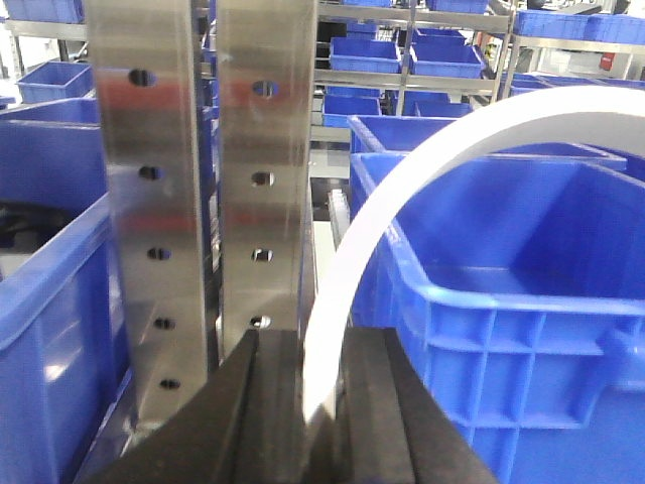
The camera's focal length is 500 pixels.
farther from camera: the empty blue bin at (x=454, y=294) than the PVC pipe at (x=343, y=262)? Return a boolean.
True
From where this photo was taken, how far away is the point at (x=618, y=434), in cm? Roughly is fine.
It's roughly 30 centimetres from the lens.
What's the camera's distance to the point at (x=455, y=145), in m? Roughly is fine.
I'd say 0.12 metres.
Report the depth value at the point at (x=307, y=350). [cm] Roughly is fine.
The camera is 11 centimetres from the point at (x=307, y=350).
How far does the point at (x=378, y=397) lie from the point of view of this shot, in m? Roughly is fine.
The point at (x=378, y=397) sits about 0.09 metres away.
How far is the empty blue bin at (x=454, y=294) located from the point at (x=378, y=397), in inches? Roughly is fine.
8 inches
